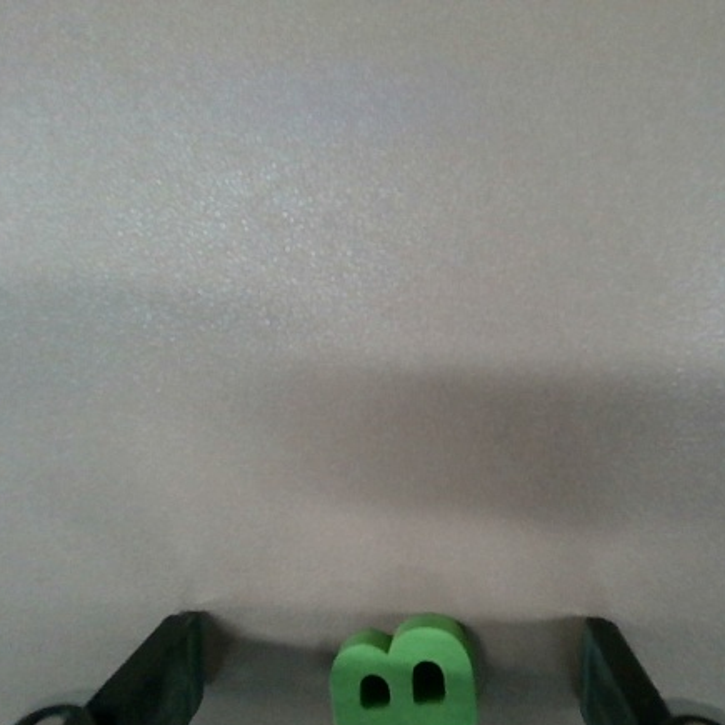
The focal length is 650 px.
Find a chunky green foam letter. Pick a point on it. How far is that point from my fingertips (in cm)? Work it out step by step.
Where the fingertips would meet: pixel (391, 651), depth ≈ 16.4 cm
Chunky green foam letter: pixel (402, 684), depth ≈ 13.7 cm
Ahead = object depth - fingertip depth = 13.7 - 16.4 = -2.7 cm
Right of the fingertips ≈ 0.4 cm
Down from the fingertips ≈ -0.3 cm
Total distance = √(ahead² + right² + down²) = √((-2.7)² + 0.4² + (-0.3)²) = 2.7 cm
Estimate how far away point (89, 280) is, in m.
0.137
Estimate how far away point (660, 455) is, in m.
0.138
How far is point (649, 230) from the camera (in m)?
0.133
